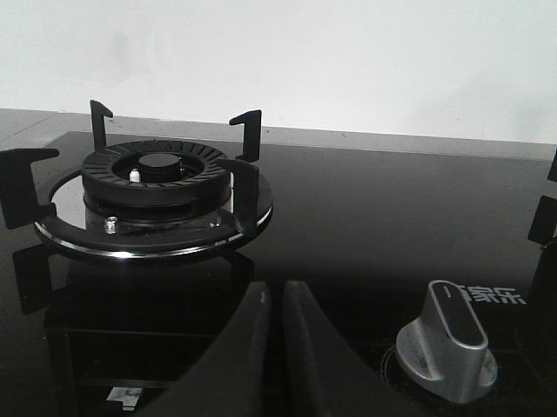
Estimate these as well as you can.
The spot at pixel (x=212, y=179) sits 301 millimeters from the camera.
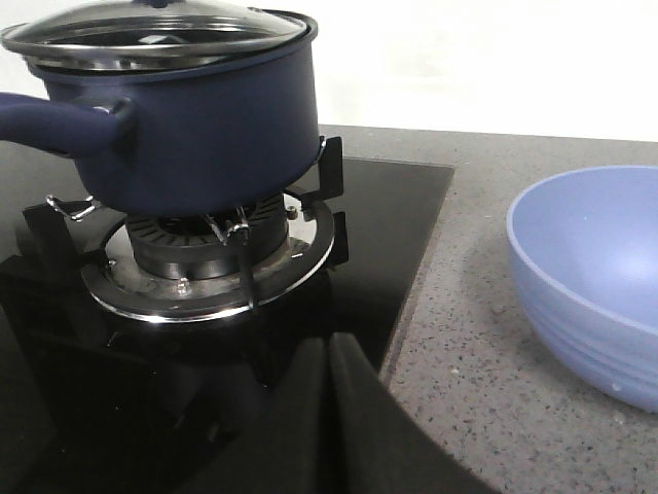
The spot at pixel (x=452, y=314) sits 303 millimeters from the camera.
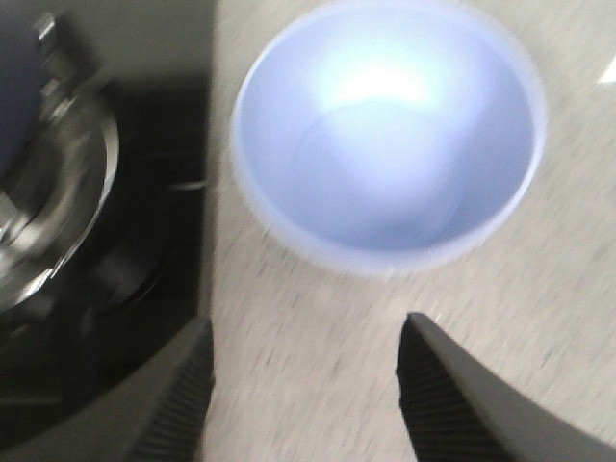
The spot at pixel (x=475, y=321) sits 266 millimeters from the camera.
